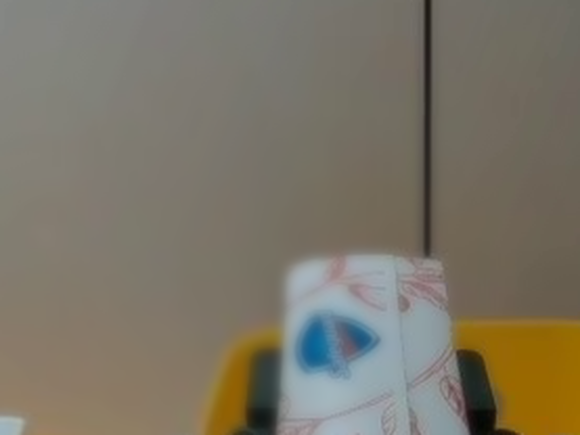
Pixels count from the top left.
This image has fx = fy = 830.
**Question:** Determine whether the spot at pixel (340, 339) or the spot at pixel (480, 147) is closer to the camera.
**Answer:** The spot at pixel (340, 339).

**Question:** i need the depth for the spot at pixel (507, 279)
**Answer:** 0.456 metres.

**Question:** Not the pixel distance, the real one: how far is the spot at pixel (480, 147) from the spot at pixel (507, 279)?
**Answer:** 0.078 metres.

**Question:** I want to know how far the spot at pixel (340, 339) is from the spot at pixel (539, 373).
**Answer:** 0.303 metres.

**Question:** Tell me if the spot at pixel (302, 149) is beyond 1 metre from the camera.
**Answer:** No.

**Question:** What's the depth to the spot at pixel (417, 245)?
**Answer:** 0.453 metres.

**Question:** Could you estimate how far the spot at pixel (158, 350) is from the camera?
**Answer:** 0.476 metres.

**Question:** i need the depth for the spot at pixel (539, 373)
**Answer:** 0.430 metres.

